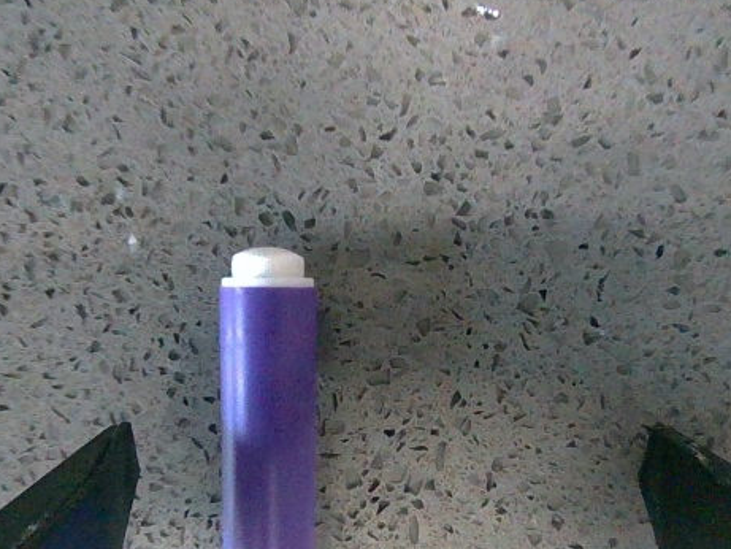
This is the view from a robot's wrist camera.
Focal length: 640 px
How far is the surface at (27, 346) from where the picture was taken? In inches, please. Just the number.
4.3
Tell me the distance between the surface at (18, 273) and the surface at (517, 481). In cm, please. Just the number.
9.4
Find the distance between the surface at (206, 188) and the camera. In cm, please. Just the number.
10.8
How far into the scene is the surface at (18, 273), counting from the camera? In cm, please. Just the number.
10.9
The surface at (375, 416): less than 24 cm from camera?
Yes
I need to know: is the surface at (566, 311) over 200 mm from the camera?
No
